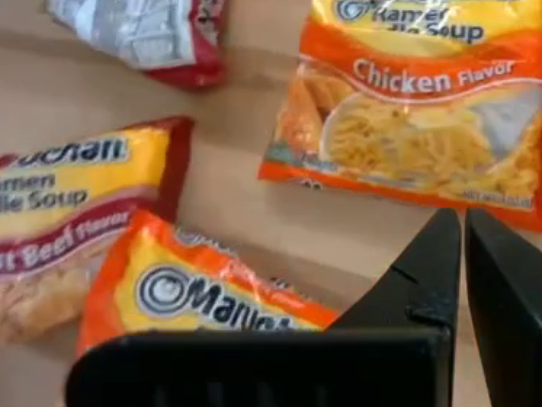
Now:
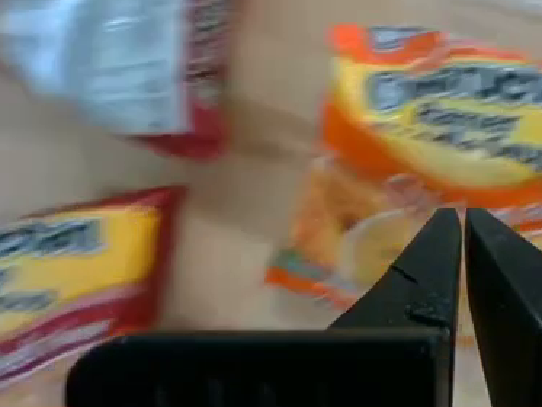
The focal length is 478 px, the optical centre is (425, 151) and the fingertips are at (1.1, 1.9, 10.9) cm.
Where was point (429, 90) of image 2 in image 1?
out of view
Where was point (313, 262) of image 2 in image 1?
[297, 150]
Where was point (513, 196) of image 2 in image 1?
[448, 65]
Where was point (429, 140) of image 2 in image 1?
[383, 32]
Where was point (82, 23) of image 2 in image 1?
out of view
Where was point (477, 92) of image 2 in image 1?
out of view
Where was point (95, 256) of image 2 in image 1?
[119, 164]
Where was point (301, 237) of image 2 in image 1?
[285, 130]
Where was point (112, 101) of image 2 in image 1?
[136, 39]
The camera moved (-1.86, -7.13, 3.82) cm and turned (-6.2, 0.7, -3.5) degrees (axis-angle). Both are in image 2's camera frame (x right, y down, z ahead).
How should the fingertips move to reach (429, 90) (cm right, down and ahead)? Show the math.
Match in image 1: out of view, so can't triangulate
Depth ≈ 16.8 cm
Right of the camera = (x - centre x) × depth / focal length = (429 - 425) × 16.8 / 478 = 0.1 cm
Down from the camera = (y - centre y) × depth / focal length = (90 - 151) × 16.8 / 478 = -2.1 cm
From the fingertips = (right, down, depth) - fingertips = (0.1, -2.1, 16.8) - (1.1, 1.9, 10.9) = (-1.0, -4.0, 5.9) cm
Between the fingers? no
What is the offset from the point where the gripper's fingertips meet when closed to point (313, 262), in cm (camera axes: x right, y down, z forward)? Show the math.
Match in image 1: (297, 150)
Lens distortion: small
With the camera's turn undone = (297, 150) rotated by (6.2, -0.7, 3.5) degrees = (292, 90)
Parallax in y = 90 - 262 = -172 px
Pixels from centre = 90 - 151 = -61 px
Depth = (focal length × move down - pixels from centre × move ahead) / parallax = (478 × (-7.13) - (-61) × 3.82) / (-172) = (-3408.14 - (-233.02)) / (-172) = -3175.12 / (-172) = 18.5 cm
Right of the camera = (x - centre x) × depth / focal length = (313 - 425) × 18.5 / 478 = -4.3 cm
Down from the camera = (y - centre y) × depth / focal length = (262 - 151) × 18.5 / 478 = 4.3 cm
From the fingertips = (right, down, depth) - fingertips = (-4.3, 4.3, 18.5) - (1.1, 1.9, 10.9) = (-5.4, 2.4, 7.6) cm
Between the fingers? no
